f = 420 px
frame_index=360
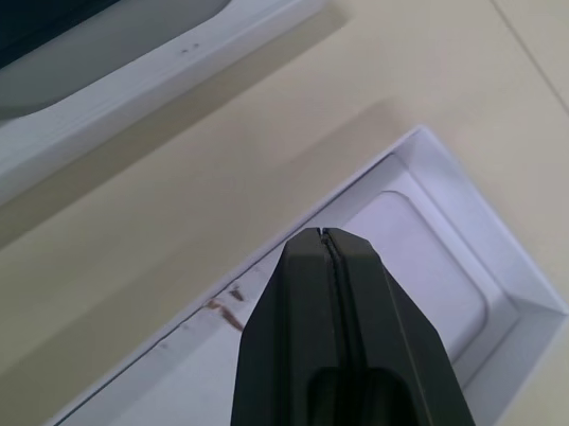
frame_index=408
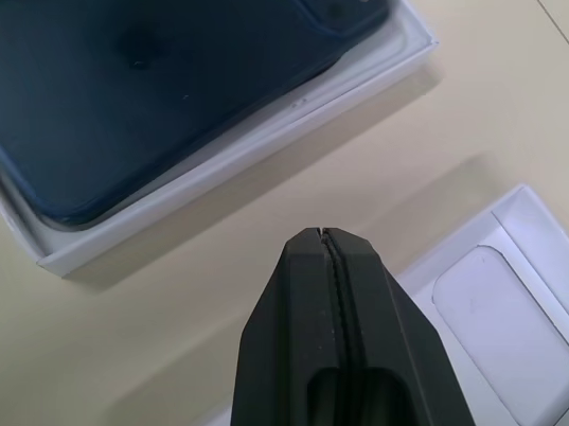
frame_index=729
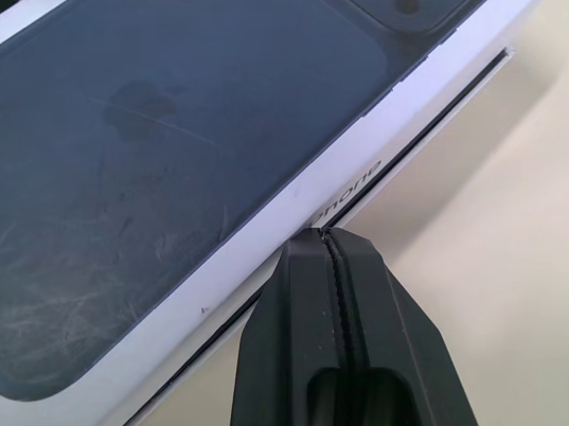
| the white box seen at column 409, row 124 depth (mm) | 98 |
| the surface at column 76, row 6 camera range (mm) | 107 |
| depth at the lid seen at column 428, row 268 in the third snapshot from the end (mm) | 171 |
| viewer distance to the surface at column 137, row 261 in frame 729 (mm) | 86 |
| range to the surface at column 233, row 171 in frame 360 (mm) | 160 |
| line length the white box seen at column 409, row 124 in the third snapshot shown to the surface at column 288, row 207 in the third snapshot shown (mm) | 35 |
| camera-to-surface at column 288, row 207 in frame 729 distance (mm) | 90 |
